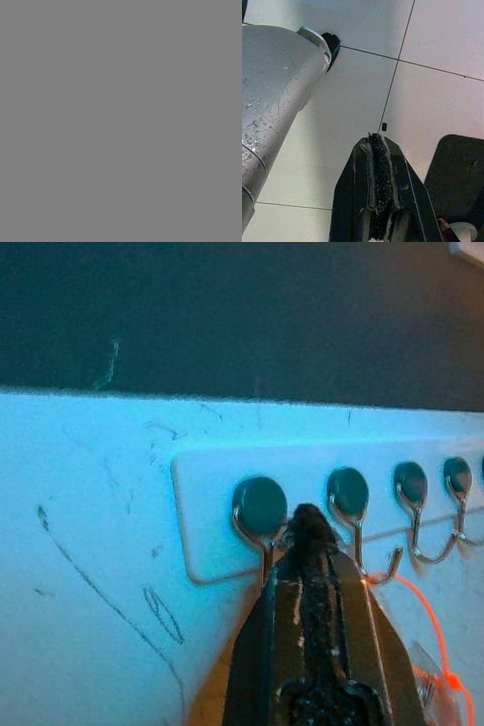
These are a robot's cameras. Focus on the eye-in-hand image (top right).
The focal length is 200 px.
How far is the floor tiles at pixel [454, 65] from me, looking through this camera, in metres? 0.651
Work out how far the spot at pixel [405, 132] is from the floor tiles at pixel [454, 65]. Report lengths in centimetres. 26.2
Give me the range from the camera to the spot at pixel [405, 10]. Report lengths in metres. 0.589
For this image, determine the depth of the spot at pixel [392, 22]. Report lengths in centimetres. 59.3
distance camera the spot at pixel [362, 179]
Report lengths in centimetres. 7.5
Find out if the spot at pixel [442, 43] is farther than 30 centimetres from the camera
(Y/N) Y.
